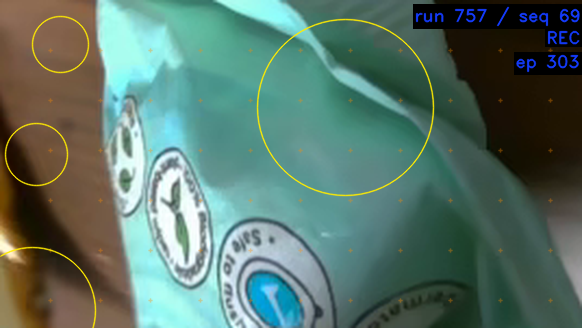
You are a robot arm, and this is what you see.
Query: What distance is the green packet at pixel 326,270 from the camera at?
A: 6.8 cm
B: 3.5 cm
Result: A
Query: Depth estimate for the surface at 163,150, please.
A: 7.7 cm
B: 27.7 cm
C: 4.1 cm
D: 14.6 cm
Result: A
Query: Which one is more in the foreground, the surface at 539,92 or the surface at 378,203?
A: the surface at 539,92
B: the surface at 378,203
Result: B
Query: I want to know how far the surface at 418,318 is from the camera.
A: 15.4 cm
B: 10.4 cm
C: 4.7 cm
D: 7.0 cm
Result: D
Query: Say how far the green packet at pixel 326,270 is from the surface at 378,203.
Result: 0.8 cm
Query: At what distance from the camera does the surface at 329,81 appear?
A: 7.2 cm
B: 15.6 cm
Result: A
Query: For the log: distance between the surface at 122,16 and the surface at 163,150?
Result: 1.8 cm
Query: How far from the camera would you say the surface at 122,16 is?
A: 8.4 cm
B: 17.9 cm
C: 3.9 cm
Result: A
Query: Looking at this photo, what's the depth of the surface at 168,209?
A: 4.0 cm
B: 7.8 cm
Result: B
